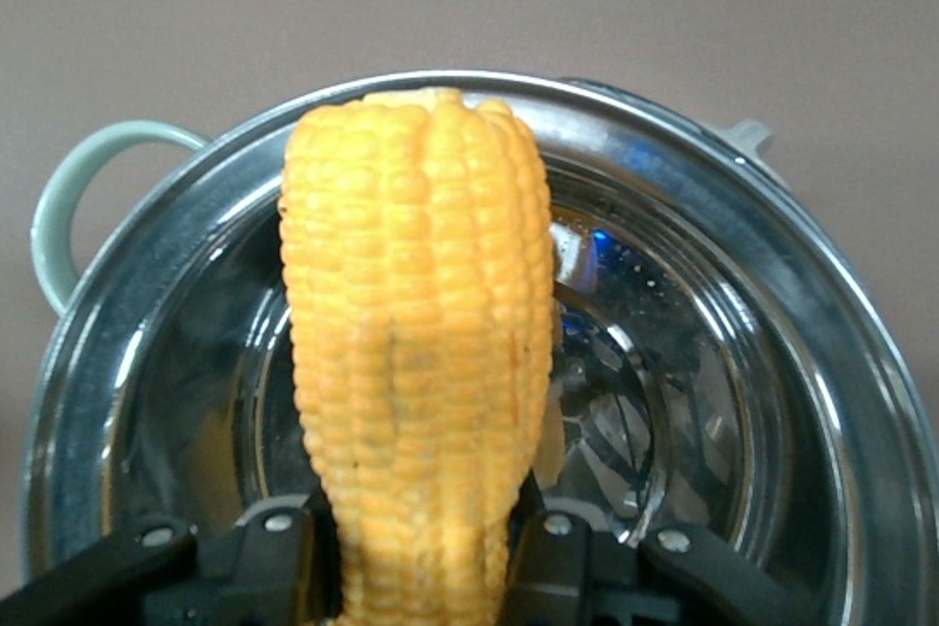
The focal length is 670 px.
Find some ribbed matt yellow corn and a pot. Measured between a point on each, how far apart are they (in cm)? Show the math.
Ribbed matt yellow corn: pixel (416, 245), depth ~ 10.6 cm
Pot: pixel (734, 392), depth ~ 18.8 cm
Offset across the image ~ 9.2 cm
Depth offset = 18.8 - 10.6 = 8.2 cm
Total distance = sqrt(offset across the image**2 + depth offset**2) = sqrt(9.2**2 + 8.2**2) = 12.3 cm
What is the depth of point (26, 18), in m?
0.349
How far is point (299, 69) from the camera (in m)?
0.322
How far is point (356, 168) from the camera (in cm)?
10.6
